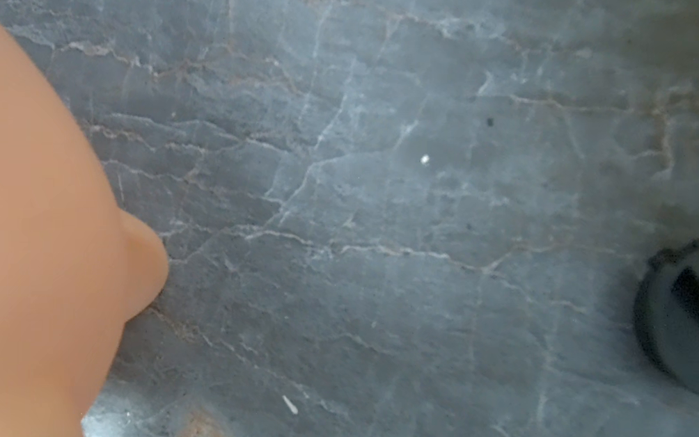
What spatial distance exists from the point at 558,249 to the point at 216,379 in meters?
0.096

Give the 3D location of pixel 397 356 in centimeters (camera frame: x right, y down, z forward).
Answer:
(1.2, 3.5, 13.1)

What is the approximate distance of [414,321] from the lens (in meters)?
0.133

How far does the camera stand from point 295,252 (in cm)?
13.1

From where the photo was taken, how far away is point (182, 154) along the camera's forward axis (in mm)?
130

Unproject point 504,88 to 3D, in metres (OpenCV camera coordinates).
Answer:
(0.038, -0.030, 0.145)

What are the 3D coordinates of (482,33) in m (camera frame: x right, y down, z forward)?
(0.032, -0.044, 0.146)

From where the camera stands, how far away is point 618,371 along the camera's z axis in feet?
0.457

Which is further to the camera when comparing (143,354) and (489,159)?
(489,159)

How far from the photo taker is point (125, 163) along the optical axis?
0.416ft

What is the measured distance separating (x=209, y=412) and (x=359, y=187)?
72 millimetres

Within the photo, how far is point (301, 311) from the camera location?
12.9cm

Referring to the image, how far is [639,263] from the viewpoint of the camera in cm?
14.4

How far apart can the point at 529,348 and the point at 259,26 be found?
0.358 feet

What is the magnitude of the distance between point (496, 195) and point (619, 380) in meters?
0.054

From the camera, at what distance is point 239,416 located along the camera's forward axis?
122mm

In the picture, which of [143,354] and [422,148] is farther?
[422,148]

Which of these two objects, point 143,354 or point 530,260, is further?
point 530,260

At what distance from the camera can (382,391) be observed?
5.08 inches

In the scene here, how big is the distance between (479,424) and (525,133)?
7.2 cm

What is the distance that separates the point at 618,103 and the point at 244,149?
9.6cm
